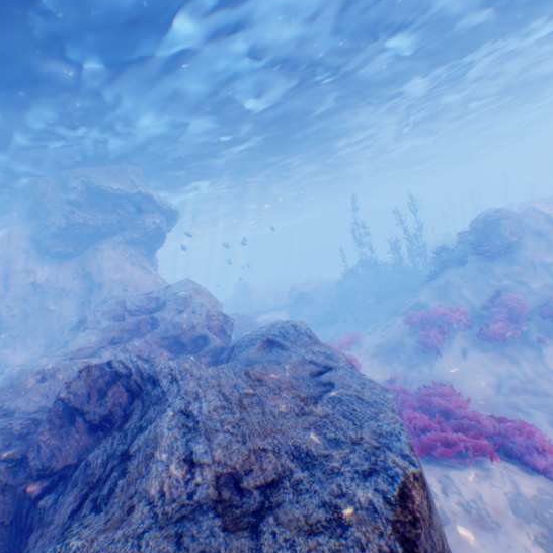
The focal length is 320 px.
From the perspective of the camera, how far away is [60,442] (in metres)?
5.49

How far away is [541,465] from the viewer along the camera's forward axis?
5747 millimetres

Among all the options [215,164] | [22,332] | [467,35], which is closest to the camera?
[467,35]

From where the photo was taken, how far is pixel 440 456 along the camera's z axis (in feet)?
19.8

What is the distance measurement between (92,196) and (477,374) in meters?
19.7

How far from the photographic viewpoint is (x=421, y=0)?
11589 millimetres

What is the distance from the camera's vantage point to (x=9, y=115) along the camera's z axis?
1235 cm

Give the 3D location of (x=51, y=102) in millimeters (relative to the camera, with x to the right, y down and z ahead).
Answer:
(-8101, -6260, 12185)

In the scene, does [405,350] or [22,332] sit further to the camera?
[22,332]

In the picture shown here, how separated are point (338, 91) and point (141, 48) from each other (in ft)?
33.0

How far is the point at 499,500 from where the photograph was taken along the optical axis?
5243 millimetres

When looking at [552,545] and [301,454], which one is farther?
[552,545]

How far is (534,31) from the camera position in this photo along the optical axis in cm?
1580

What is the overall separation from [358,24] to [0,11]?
35.5 feet

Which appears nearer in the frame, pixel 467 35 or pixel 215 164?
pixel 467 35

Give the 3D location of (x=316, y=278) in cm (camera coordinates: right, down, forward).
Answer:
(426, 18, 3376)

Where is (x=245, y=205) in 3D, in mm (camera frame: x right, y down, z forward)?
(-3685, -8715, 40059)

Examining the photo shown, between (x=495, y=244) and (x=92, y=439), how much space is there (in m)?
17.1

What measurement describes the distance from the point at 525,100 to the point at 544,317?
25.4 metres

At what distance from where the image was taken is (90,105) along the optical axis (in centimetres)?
1293

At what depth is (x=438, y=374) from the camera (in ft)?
37.4

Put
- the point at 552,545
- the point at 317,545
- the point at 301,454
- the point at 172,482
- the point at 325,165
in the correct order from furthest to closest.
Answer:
1. the point at 325,165
2. the point at 552,545
3. the point at 301,454
4. the point at 172,482
5. the point at 317,545

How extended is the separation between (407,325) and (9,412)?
14.4 m
